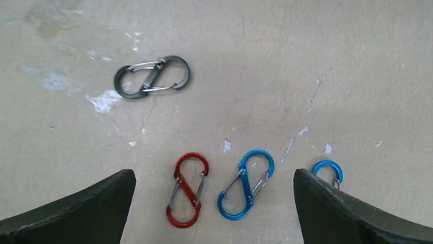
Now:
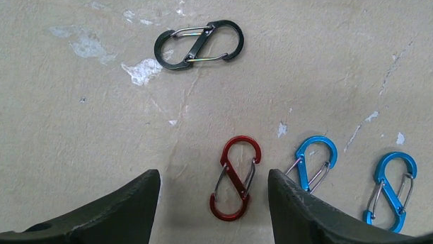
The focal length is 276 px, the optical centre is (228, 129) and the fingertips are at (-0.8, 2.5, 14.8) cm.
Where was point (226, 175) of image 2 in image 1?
[180, 187]
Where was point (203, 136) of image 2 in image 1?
[159, 154]
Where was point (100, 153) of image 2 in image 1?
[68, 174]
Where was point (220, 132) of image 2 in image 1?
[174, 151]
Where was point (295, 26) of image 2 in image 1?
[234, 58]
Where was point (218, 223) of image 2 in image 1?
[175, 230]
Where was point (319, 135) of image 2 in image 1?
[259, 149]
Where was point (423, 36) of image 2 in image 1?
[340, 63]
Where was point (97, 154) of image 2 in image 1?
[65, 175]
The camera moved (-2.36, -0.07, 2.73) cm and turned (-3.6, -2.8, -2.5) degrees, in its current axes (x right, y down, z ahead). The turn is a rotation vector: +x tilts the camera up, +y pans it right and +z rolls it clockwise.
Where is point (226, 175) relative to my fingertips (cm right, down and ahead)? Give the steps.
Match in image 1: (180, 187)
Lens distortion: small
Without the rotation = (180, 187) rotated by (3.6, 2.8, 2.5) degrees = (192, 167)
Parallax in x = 192 − 226 = -34 px
Pixels from centre = 192 − 228 = -36 px
Depth = (focal length × move right − pixels from centre × move ahead) / parallax = (276 × (-2.36) − (-36) × 2.73) / (-34) = (-651.36 − (-98.28)) / (-34) = -553.08 / (-34) = 16.3 cm
Right of the camera = (x − centre x) × depth / focal length = (226 − 228) × 16.3 / 276 = -0.1 cm
Down from the camera = (y − centre y) × depth / focal length = (175 − 129) × 16.3 / 276 = 2.7 cm
Offset = (right, down, depth) − fingertips = (-0.1, 2.7, 16.3) − (-0.8, 2.5, 14.8) = (0.7, 0.2, 1.5) cm
Between the fingers? maybe
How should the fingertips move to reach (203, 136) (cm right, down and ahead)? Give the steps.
Match in image 1: (159, 154)
Lens distortion: small
Without the rotation = (159, 154) rotated by (3.6, 2.8, 2.5) degrees = (173, 134)
Parallax in x = 173 − 203 = -30 px
Pixels from centre = 173 − 228 = -55 px
Depth = (focal length × move right − pixels from centre × move ahead) / parallax = (276 × (-2.36) − (-55) × 2.73) / (-30) = (-651.36 − (-150.15)) / (-30) = -501.21 / (-30) = 16.7 cm
Right of the camera = (x − centre x) × depth / focal length = (203 − 228) × 16.7 / 276 = -1.5 cm
Down from the camera = (y − centre y) × depth / focal length = (136 − 129) × 16.7 / 276 = 0.4 cm
Offset = (right, down, depth) − fingertips = (-1.5, 0.4, 16.7) − (-0.8, 2.5, 14.8) = (-0.7, -2.1, 1.9) cm
Between the fingers? no
